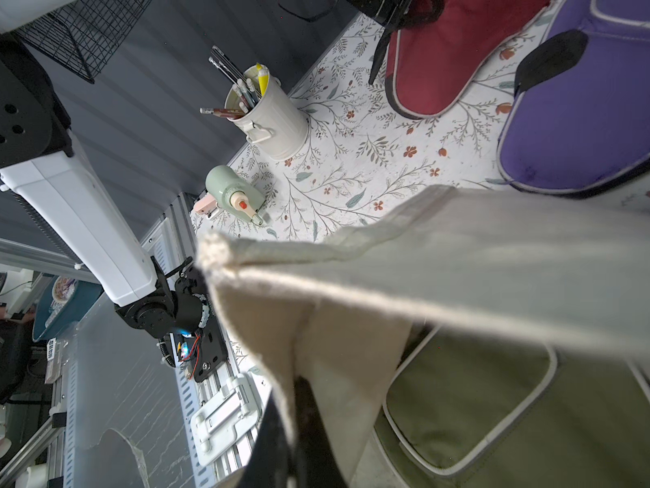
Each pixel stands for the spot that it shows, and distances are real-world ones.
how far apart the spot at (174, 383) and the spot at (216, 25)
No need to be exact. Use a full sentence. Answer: The estimated distance from the spot at (216, 25) to the spot at (174, 383) is 579 mm.
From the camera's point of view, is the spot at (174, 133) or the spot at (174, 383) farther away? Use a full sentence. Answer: Between the spot at (174, 383) and the spot at (174, 133), the more distant from the lens is the spot at (174, 133).
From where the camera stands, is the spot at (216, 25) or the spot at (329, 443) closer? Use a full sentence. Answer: Measured from the camera, the closer of the spot at (216, 25) and the spot at (329, 443) is the spot at (329, 443).
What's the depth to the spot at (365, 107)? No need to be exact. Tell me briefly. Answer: The spot at (365, 107) is at a depth of 443 mm.
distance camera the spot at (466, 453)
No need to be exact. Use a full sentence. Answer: The camera is separated from the spot at (466, 453) by 241 mm.
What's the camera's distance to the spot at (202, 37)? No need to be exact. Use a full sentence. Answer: From the viewpoint of this photo, the spot at (202, 37) is 446 mm away.
